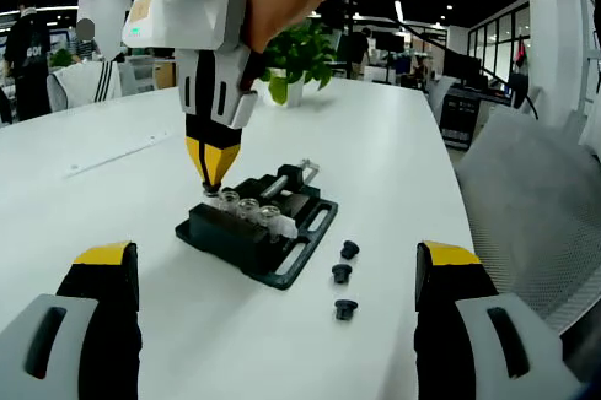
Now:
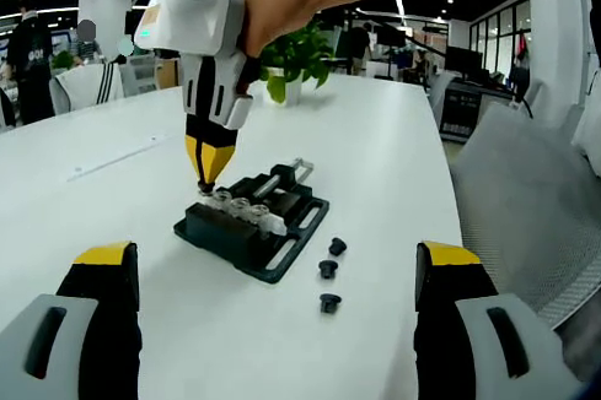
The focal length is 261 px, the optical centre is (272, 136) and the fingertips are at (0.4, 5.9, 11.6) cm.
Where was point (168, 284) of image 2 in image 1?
[171, 286]
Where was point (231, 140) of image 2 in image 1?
[236, 140]
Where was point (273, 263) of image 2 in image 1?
[283, 267]
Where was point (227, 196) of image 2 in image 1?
[235, 197]
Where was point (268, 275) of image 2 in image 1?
[278, 280]
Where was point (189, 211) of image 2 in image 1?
[193, 212]
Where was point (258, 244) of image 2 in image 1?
[267, 248]
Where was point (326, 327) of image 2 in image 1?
[339, 333]
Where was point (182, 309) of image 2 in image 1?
[185, 316]
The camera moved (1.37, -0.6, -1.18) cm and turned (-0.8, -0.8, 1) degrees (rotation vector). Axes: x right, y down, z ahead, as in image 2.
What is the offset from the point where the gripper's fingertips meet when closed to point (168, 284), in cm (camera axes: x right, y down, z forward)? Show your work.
Match in image 1: (171, 286)
Lens distortion: too large to triangulate
Depth by eye ≈ 20.4 cm
Right of the camera ≈ -9.8 cm
Down from the camera ≈ 14.0 cm
Offset = (right, down, depth) − fingertips = (-9.8, 14.0, 20.4) − (0.4, 5.9, 11.6) = (-10.2, 8.1, 8.8) cm
Between the fingers? no
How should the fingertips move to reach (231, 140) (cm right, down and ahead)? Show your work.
Match in image 1: (236, 140)
Lens distortion: small
Without the rotation = (236, 140) rotated by (0.8, 0.8, -1) degrees = (240, 137)
Shift in x = 240 − 231 = 9 px, too small to triangulate
Depth by eye ≈ 24.0 cm
Right of the camera = (x − centre x) × depth / focal length = (231 − 272) × 24.0 / 261 = -3.8 cm
Down from the camera = (y − centre y) × depth / focal length = (140 − 136) × 24.0 / 261 = 0.4 cm
Offset = (right, down, depth) − fingertips = (-3.8, 0.4, 24.0) − (0.4, 5.9, 11.6) = (-4.2, -5.5, 12.4) cm
Between the fingers? no
